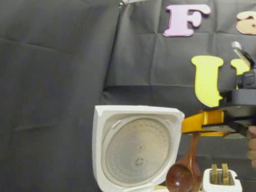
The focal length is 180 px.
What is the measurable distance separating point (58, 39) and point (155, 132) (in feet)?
2.392

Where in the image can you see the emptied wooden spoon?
(184,177)

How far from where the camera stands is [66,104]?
870 millimetres

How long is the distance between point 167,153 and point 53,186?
614 mm

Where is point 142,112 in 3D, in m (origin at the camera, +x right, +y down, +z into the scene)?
(0.034, 0.044, 0.415)

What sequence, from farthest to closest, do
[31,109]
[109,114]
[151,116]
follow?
1. [31,109]
2. [151,116]
3. [109,114]

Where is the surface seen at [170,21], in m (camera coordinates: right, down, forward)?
(0.245, -0.588, 1.111)

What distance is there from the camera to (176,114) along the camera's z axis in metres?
0.472

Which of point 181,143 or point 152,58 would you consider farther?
point 152,58

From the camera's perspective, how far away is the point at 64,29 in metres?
0.866

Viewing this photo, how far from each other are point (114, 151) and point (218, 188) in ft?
1.243

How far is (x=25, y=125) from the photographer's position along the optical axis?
68.1 centimetres

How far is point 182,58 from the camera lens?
1010 millimetres

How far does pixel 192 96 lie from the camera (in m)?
0.933

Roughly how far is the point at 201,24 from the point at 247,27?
299 mm

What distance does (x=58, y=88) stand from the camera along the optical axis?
83.9 centimetres

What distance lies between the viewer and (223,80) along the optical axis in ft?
2.945

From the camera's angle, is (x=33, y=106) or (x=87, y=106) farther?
(x=87, y=106)
